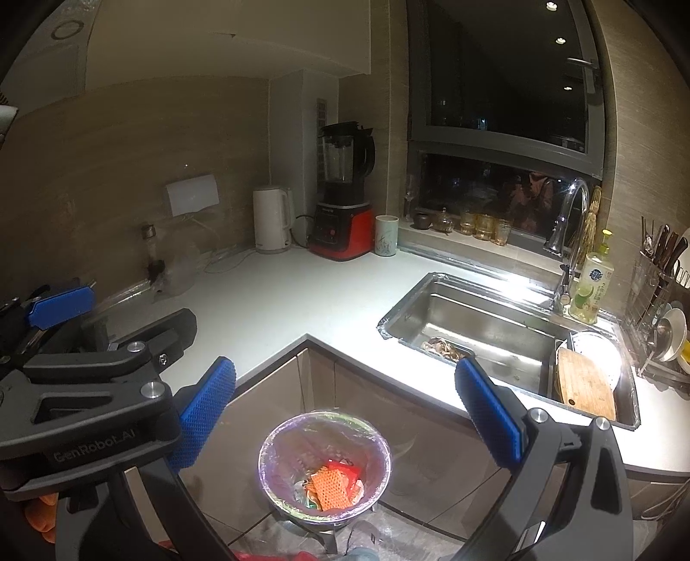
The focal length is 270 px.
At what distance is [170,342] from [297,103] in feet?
3.30

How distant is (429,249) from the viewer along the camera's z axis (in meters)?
0.95

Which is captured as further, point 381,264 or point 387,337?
point 381,264

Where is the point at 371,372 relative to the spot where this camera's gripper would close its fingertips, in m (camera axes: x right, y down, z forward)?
(0.051, 0.133, 0.368)

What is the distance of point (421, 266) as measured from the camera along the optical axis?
89.9 cm

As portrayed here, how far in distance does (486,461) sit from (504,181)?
0.93 meters

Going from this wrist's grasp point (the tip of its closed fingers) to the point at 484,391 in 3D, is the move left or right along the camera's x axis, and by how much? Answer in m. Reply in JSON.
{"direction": "right", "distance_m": 0.050}

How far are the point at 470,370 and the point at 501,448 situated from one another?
0.04m

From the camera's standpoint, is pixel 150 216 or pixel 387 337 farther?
pixel 150 216

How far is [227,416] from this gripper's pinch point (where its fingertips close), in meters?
0.46

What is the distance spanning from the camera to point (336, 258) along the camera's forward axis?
920mm

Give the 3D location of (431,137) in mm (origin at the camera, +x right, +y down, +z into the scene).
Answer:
(346, -585, 900)

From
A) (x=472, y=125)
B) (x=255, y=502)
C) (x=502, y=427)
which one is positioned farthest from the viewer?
(x=472, y=125)

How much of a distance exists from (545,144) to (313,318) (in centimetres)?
94.6

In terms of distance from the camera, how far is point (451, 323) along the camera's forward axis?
33.96 inches

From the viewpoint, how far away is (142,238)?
0.68m

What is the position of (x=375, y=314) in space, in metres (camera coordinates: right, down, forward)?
(0.077, 0.074, 0.649)

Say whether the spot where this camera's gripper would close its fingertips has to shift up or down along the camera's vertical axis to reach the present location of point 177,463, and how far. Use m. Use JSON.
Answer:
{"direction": "down", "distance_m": 0.019}

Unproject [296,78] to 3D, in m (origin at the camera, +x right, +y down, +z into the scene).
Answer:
(-0.179, -0.769, 0.763)

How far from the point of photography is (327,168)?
93.4 cm

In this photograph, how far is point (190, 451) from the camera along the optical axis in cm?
6.4

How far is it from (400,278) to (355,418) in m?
0.45

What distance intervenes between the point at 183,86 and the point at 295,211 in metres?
0.67

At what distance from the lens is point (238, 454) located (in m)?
0.50

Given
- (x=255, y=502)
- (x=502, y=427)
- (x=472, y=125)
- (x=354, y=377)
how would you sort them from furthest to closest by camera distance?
(x=472, y=125)
(x=255, y=502)
(x=354, y=377)
(x=502, y=427)

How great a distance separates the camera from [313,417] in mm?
543

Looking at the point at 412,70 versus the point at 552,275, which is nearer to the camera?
the point at 552,275
